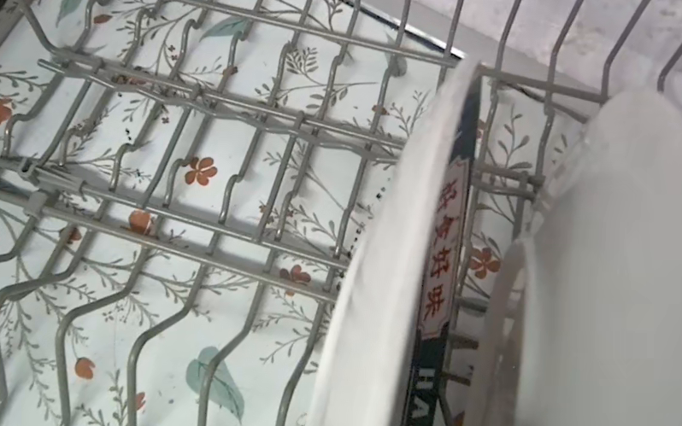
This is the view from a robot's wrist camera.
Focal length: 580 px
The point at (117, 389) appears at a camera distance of 24.3 cm.
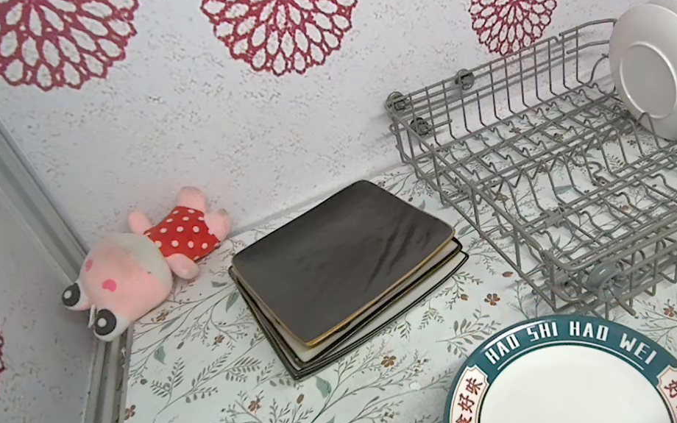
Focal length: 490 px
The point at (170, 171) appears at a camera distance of 75.6 cm.
